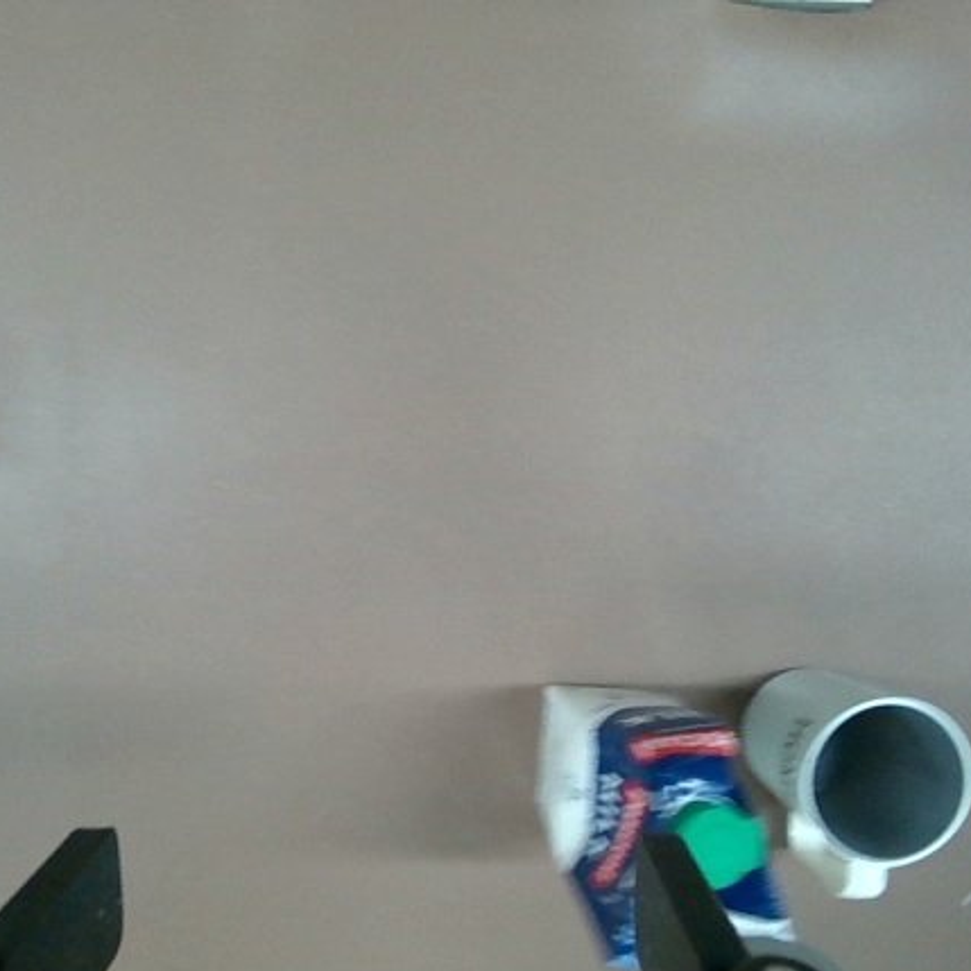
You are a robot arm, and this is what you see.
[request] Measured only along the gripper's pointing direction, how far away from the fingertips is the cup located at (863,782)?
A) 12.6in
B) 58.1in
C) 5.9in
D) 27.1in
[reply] A
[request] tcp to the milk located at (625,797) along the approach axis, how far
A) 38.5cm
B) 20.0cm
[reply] B
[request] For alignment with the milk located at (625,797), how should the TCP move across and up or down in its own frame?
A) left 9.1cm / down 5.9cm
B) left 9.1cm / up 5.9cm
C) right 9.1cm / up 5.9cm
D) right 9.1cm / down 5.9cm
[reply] D
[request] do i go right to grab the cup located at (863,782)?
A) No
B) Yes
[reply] B
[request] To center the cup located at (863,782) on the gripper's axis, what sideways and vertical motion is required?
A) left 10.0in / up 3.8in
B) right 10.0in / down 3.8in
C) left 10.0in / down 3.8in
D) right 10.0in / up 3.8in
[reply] B
